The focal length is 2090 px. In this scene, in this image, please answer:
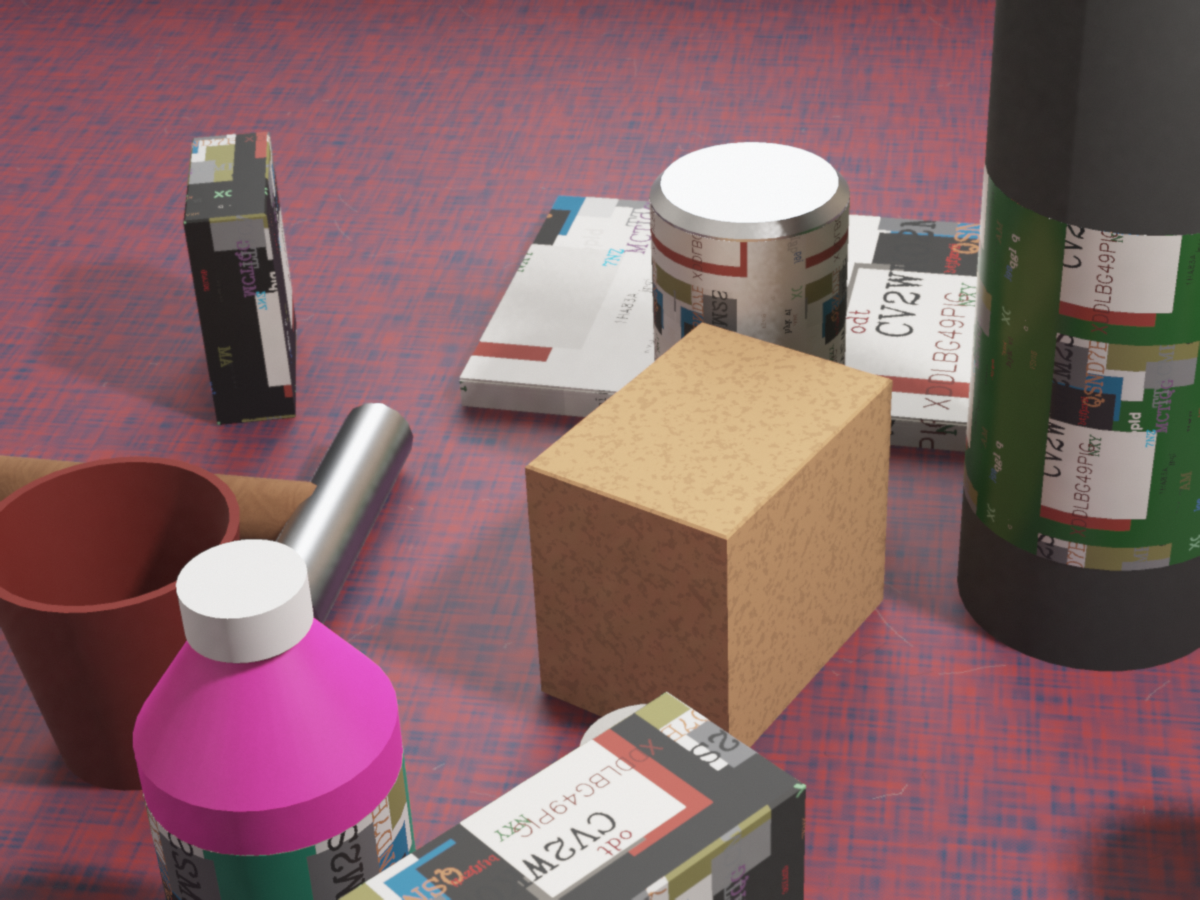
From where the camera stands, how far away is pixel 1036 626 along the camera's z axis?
26.01 inches

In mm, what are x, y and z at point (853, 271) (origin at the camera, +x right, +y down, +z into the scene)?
(104, -73, 859)

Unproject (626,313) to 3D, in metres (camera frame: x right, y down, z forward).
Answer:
(0.011, -0.055, 0.837)

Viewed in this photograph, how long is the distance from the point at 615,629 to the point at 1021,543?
130mm

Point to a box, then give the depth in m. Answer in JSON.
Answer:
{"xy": [241, 277], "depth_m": 0.769}

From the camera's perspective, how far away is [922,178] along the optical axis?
0.95m

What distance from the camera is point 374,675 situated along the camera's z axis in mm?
510

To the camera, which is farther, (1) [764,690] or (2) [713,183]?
(2) [713,183]

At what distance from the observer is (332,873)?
49.8cm

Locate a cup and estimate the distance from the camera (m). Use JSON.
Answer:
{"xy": [97, 560], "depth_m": 0.654}

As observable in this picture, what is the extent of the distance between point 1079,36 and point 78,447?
0.42 m

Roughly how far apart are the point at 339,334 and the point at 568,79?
0.871ft

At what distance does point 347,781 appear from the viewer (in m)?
0.49

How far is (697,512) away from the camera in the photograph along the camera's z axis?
1.940ft

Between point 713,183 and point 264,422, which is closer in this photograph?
point 713,183

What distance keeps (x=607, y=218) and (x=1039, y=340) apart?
0.33 metres

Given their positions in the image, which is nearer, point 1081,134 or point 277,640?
point 277,640

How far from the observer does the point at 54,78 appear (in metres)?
1.09

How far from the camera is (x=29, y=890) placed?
600 mm
